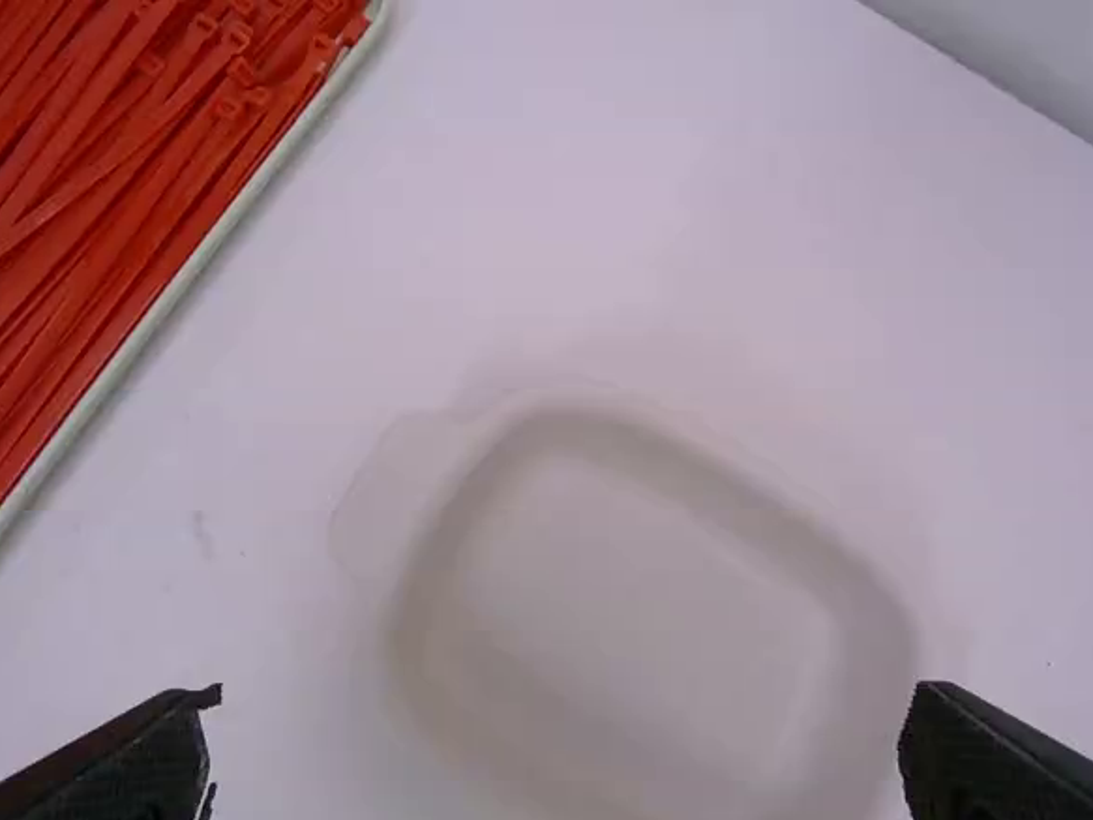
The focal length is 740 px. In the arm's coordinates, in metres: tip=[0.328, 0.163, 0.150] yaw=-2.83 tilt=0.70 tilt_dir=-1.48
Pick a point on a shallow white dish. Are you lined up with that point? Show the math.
Shallow white dish: at (649, 622)
Spot straight below the gripper: (475, 664)
Error right in the image: about 0.067 m
Error up in the image: about 0.015 m
Image right, in the arm's axes = (cos(yaw), sin(yaw)) = (cos(-2.83), sin(-2.83)) = (-0.952, -0.307)
Image up, in the arm's axes = (-sin(yaw), cos(yaw)) = (0.307, -0.952)
Move = error right * image right + error up * image up = 0.067 * (-0.952, -0.307) + 0.015 * (0.307, -0.952) = (-0.059, -0.035) m
Goal = tip + move = (0.328, 0.163) + (-0.059, -0.035) = (0.269, 0.128) m
Distance to move = sqrt((-0.059)^2 + (-0.035)^2) = 0.069 m
Lined up (within 0.02 m)? 0.069 >= 0.02, so no
